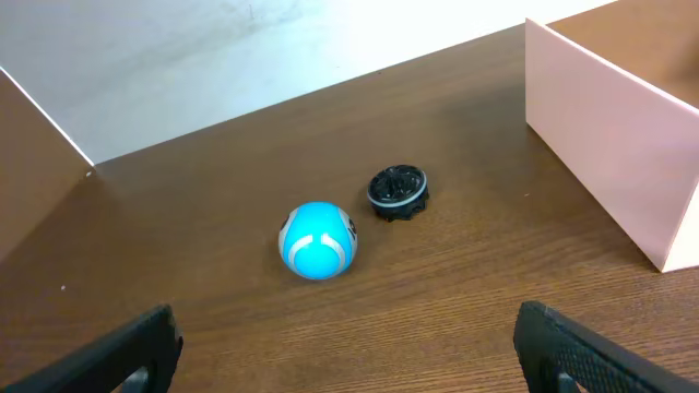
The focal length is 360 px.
How far ahead, along the approach direction, is the blue ball from the gripper fingers? I need it in mm. No need to be exact. Answer in a sentence.
Answer:
In the gripper's forward direction, the gap from the tips to the blue ball measures 140 mm.
how far is the black round disc away from the gripper tips
I need it in mm. No need to be exact. Reply in plain English.
Answer:
Distance from the fingertips to the black round disc: 216 mm.
How should I move, left or right, to get my gripper in line with the blue ball? Answer in a sentence.
Answer:
With the gripper as reference, the blue ball sits to the left.
